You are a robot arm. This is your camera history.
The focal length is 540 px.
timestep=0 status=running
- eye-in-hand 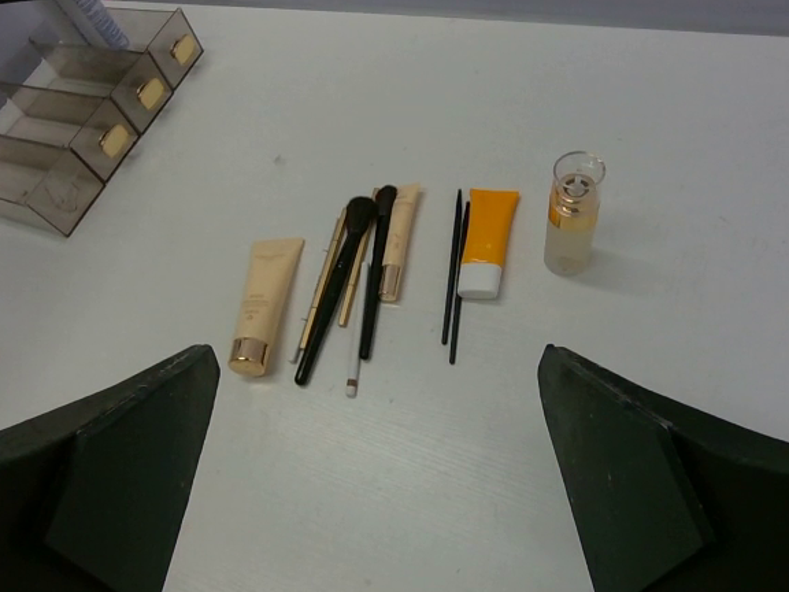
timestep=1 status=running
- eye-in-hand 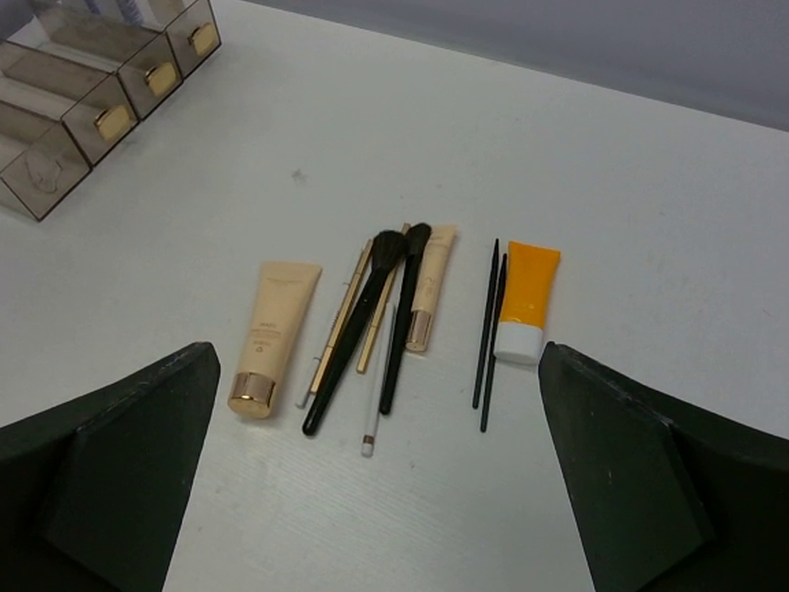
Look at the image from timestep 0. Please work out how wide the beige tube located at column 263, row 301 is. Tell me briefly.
3.7 cm, roughly.
